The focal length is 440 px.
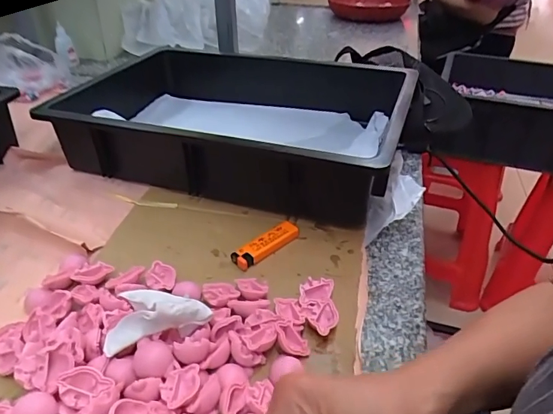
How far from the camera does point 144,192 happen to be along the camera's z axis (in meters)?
0.565

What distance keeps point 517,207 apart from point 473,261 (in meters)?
0.402

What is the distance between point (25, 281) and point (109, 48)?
2.241 feet

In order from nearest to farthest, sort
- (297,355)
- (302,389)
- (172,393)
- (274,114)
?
(302,389)
(172,393)
(297,355)
(274,114)

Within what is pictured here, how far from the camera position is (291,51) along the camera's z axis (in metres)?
1.135

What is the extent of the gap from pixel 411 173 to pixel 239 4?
0.726m

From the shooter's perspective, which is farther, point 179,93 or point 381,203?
point 179,93

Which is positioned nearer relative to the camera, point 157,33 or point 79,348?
point 79,348

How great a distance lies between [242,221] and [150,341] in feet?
0.697

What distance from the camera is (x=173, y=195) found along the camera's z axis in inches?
21.92

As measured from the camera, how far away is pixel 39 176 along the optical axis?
1.919 feet

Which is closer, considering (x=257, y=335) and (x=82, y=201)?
(x=257, y=335)

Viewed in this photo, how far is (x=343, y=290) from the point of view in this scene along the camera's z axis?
441 millimetres

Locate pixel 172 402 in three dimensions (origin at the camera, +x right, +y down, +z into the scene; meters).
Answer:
(-0.074, 0.139, 0.315)

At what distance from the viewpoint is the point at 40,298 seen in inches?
16.38

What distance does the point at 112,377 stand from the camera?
0.330m

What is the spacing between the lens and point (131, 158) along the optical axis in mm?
581

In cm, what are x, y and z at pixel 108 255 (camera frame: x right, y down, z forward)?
(-18.4, 5.3, 48.8)

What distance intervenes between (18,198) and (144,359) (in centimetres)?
31.7

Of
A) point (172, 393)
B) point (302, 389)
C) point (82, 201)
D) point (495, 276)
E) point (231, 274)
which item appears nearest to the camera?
point (302, 389)

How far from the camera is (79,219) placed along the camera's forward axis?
1.704ft

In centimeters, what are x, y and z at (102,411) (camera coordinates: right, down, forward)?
(-11.7, 13.7, 29.7)

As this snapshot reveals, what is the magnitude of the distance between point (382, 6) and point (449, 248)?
93.5 cm
